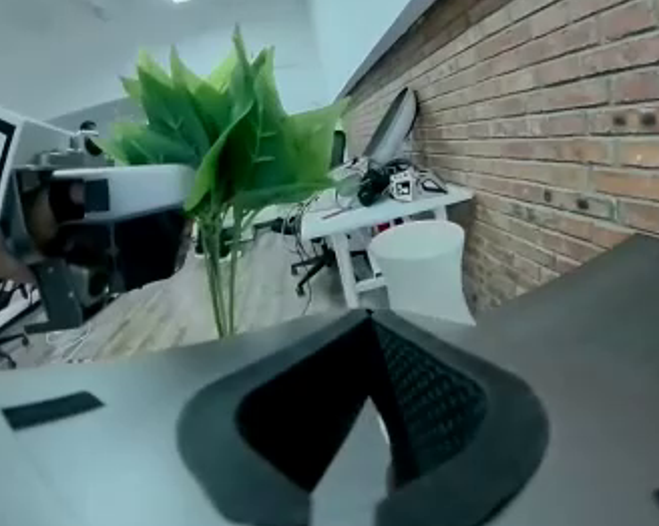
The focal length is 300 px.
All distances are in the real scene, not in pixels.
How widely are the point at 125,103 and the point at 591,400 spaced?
5145 millimetres

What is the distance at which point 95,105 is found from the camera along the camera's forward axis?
3403 mm

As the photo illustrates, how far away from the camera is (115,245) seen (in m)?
0.204

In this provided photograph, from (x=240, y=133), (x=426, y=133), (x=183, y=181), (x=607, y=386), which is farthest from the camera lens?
(x=426, y=133)

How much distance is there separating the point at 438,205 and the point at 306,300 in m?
1.382

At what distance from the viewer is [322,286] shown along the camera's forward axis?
91.05 inches

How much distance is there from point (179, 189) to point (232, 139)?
47mm

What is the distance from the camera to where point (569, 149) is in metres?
0.511

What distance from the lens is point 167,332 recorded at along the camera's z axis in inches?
84.21

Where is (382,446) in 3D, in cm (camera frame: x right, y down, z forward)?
(4.5, 17.9, 28.8)

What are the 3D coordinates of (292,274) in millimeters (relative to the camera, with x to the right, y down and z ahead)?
(-311, 96, 2630)

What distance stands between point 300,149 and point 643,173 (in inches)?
23.86

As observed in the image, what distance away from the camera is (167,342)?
6.600 feet

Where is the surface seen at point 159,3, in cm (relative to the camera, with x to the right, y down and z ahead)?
(-252.4, -329.3, 292.1)

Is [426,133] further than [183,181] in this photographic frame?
Yes

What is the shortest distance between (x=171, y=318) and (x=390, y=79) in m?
2.290

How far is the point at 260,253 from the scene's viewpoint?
331.0cm

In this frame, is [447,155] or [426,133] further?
[426,133]

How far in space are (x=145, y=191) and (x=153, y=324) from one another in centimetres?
249.4

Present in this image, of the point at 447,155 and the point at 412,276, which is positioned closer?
the point at 412,276

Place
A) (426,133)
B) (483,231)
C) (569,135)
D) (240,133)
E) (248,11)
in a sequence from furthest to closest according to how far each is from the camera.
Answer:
(248,11), (426,133), (483,231), (569,135), (240,133)

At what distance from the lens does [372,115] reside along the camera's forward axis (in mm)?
2062

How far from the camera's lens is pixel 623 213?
43.2 cm
